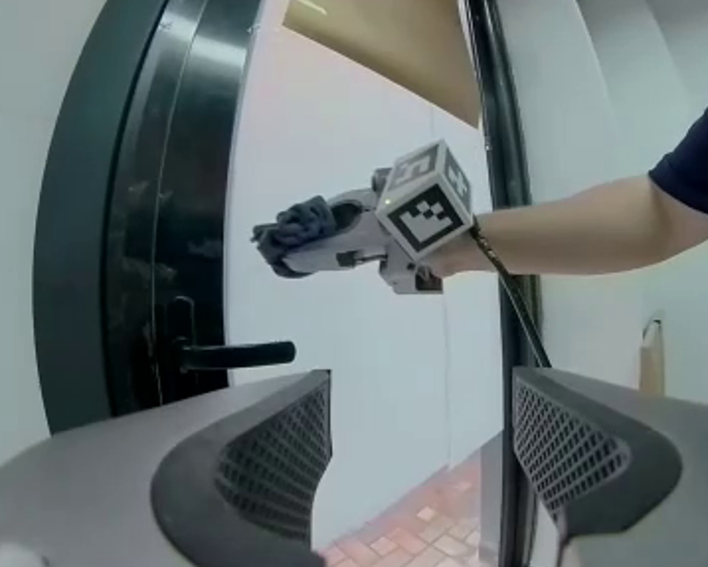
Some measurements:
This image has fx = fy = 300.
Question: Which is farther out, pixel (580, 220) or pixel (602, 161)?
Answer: Comparing pixel (602, 161) and pixel (580, 220), the more distant object is pixel (602, 161).

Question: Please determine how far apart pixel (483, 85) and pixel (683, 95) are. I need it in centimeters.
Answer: Pixel (483, 85) and pixel (683, 95) sit about 84.9 centimeters from each other.

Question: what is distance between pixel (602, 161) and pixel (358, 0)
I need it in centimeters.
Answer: Straight-line distance, pixel (602, 161) to pixel (358, 0): 74.3 centimeters.

